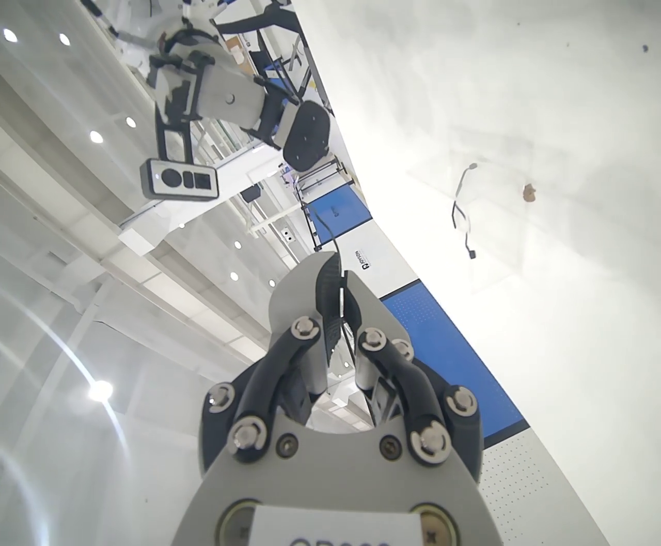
<question>From the camera's point of view, is the point at (168, 334) more than 800 cm away? Write 1 for yes and 0 for no.</question>
<answer>0</answer>
<question>Find the depth of the point at (440, 537). Measure in centimeters.</question>
<answer>I'd estimate 5 cm.</answer>
<question>What's the z-distance of the point at (576, 174) from the camera (centimeters)?</question>
<answer>That's 11 cm.</answer>
<question>Depth to the point at (387, 423), please. Measure in centimeters.</question>
<answer>Roughly 7 cm.</answer>
<question>how far is it the point at (576, 174) to the point at (202, 323)
Measure in centimeters.</question>
<answer>About 564 cm apart.</answer>
<question>distance the point at (523, 505) and the point at (387, 423)
Measure in centimeters.</question>
<answer>About 220 cm, straight-line.</answer>
